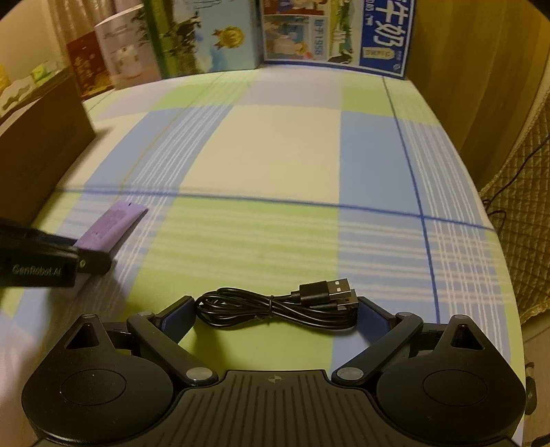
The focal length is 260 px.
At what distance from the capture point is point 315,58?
1.277 ft

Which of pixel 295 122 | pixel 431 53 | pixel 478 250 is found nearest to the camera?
pixel 478 250

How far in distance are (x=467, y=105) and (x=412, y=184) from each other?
51.5cm

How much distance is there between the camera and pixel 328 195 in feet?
0.698

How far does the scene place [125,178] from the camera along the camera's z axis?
0.797 feet

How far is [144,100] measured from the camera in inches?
14.34

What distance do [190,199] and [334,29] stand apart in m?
0.394

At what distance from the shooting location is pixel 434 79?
0.431 meters

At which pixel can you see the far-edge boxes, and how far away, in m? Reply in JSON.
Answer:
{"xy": [337, 34], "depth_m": 0.340}

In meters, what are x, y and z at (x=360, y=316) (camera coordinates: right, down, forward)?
(0.042, 0.040, 0.120)

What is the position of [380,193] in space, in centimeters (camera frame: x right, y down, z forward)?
(9.3, -3.9, 21.2)

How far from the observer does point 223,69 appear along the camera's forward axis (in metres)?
0.401

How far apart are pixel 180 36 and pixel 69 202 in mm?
351

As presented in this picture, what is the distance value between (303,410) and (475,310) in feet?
0.578

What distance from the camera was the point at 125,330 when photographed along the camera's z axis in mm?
79

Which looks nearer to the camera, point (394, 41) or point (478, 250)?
point (478, 250)

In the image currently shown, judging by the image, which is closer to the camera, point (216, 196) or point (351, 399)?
point (351, 399)

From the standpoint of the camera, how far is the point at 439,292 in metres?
0.156

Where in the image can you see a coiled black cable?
(275, 308)
